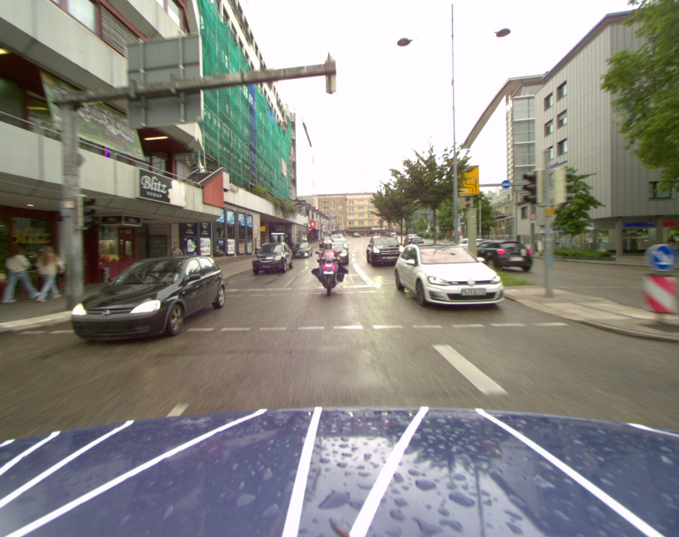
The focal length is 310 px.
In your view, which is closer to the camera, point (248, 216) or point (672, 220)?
point (248, 216)

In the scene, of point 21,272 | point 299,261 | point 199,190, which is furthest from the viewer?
point 299,261

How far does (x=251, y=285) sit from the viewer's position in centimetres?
1303

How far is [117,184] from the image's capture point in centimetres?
1006

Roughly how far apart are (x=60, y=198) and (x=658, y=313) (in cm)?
1356

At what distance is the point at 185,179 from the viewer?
18.0 meters

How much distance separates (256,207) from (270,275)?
15.6 m

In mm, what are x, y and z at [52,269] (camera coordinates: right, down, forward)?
(-8769, 20, 8977)

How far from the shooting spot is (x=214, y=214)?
658 inches

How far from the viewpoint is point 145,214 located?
11868 millimetres

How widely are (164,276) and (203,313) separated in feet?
4.58

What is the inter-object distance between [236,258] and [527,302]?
74.4 ft

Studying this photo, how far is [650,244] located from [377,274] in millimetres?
36232

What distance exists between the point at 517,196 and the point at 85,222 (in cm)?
5490

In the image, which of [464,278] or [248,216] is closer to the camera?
[464,278]

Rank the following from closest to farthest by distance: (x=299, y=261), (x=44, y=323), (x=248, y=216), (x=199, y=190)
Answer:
(x=44, y=323), (x=199, y=190), (x=299, y=261), (x=248, y=216)

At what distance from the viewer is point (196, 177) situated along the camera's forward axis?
57.1 feet

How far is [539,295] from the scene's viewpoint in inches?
348

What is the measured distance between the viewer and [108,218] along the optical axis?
38.1 feet

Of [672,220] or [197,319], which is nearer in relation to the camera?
[197,319]

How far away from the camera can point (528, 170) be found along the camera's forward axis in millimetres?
49067

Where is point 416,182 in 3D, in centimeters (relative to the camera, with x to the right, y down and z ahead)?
(399, -457, 1685)

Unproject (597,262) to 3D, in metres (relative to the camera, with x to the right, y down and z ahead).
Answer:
(15.73, -0.43, 20.50)
